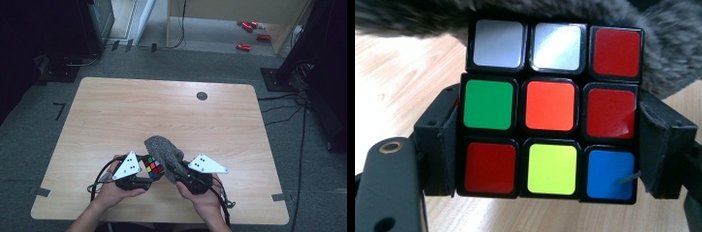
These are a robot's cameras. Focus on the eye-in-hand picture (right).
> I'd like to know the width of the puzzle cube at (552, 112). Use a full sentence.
The puzzle cube at (552, 112) is approximately 63 mm in width.
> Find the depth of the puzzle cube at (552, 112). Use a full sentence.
The puzzle cube at (552, 112) appears at a camera distance of 87 mm.
